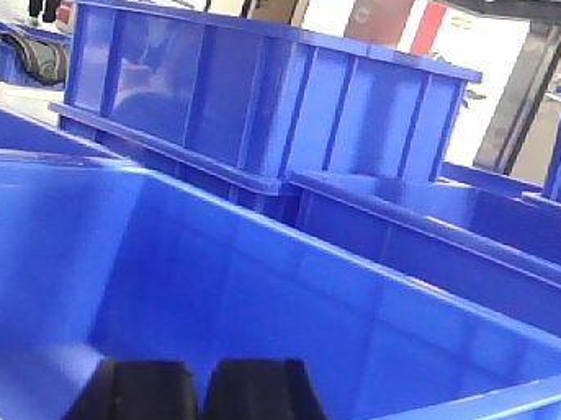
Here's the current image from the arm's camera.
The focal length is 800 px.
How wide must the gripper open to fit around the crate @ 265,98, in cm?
approximately 15.7 cm
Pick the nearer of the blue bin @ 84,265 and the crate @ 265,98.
the blue bin
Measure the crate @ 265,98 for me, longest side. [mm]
approximately 523 mm
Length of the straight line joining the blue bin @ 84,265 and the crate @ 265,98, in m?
approximately 0.276 m
